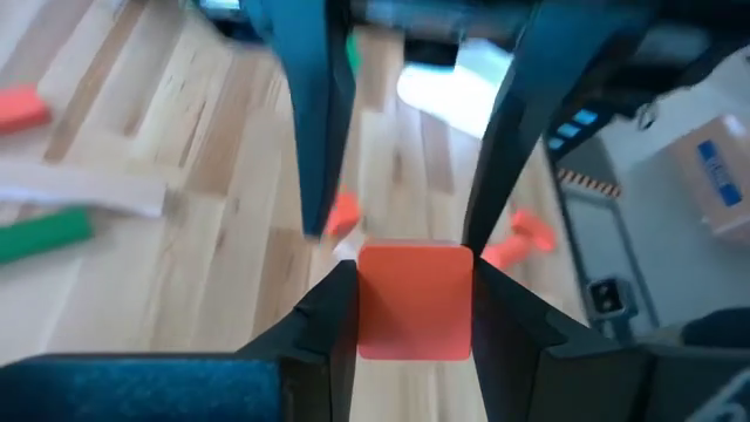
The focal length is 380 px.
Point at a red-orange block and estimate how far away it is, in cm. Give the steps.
Pixel: (415, 276)
Edge pixels: (413, 358), (415, 243)
Span in pixels = √((415 - 413)² + (358 - 243)²) = 115 px
Actual span ≈ 3.1 cm
Depth = focal length × actual span / span in pixels = 380 × 3.1 / 115 = 10.2 cm
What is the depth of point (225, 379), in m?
0.04
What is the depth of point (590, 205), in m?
2.24
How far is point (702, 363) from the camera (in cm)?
3.6
